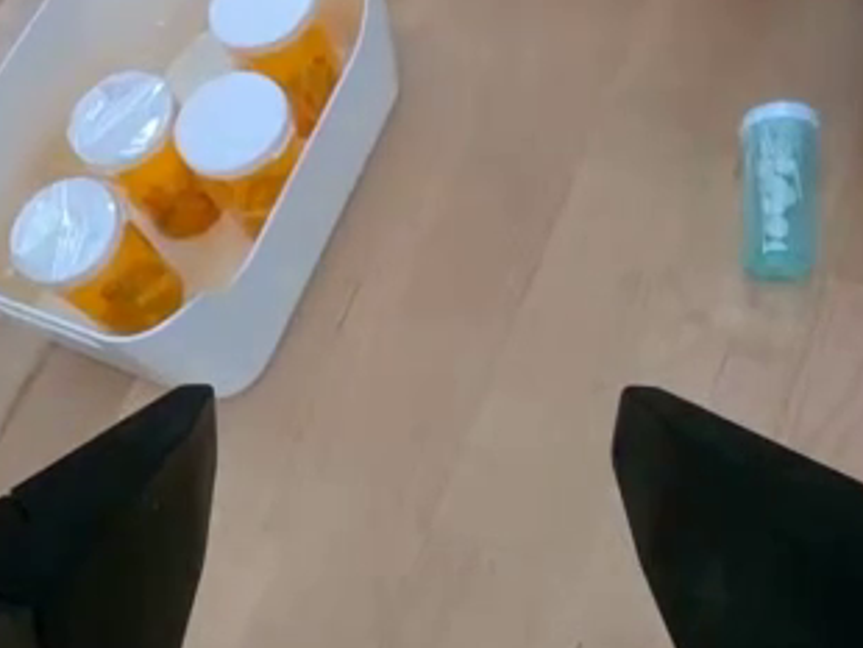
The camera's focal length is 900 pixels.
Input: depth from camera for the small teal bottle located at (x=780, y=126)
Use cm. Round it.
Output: Around 33 cm
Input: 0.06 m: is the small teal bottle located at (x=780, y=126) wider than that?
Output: No
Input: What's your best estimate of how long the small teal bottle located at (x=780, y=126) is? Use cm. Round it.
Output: Around 7 cm
